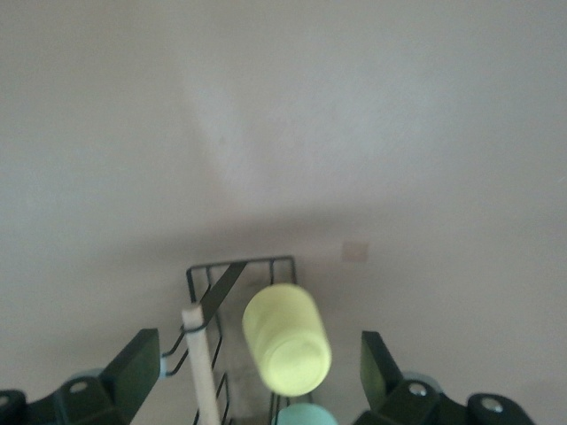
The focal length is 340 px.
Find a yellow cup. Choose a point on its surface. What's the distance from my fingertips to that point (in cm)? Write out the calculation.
Where the fingertips would meet: at (263, 338), depth ≈ 16.4 cm
Yellow cup: at (285, 336), depth ≈ 26.8 cm
Ahead = object depth - fingertip depth = 26.8 - 16.4 = 10.4 cm
Right of the fingertips ≈ 1.1 cm
Down from the fingertips ≈ 3.7 cm
Distance = sqrt(ahead^2 + right^2 + down^2) = sqrt(10.4^2 + 1.1^2 + 3.7^2) = 11.1 cm
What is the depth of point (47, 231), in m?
0.433
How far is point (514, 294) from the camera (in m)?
0.394
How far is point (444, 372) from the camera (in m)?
0.413
